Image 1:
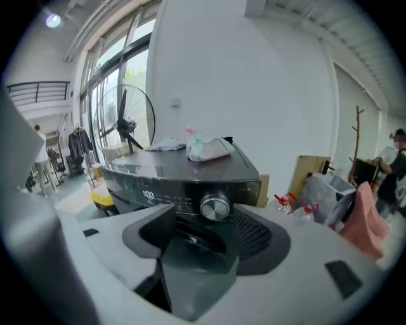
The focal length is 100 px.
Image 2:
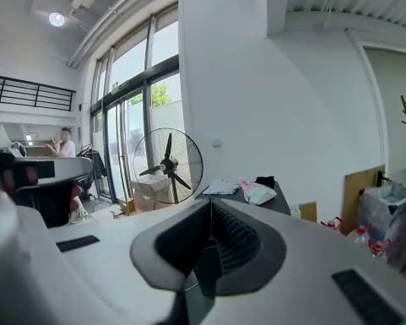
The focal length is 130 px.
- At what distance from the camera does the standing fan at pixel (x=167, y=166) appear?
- About 131.4 cm
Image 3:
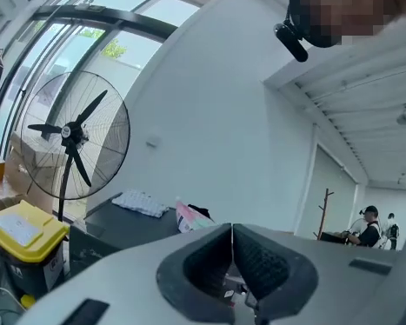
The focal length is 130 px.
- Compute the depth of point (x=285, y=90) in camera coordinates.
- About 134.7 cm
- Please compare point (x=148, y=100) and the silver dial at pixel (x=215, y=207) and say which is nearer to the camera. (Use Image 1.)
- The silver dial at pixel (x=215, y=207)
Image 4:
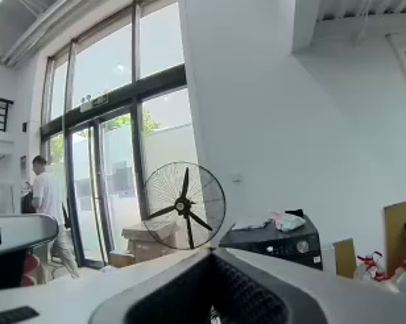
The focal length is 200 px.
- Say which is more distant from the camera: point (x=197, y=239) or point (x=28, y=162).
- Point (x=28, y=162)
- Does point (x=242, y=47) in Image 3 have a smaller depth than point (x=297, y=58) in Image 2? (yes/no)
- No
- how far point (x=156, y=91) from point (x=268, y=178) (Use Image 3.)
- About 147.1 cm
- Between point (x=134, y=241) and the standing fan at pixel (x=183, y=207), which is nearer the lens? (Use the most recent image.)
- The standing fan at pixel (x=183, y=207)
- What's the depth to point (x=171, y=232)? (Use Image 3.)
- About 53.2 cm
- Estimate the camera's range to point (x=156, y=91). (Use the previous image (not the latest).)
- About 109.8 cm
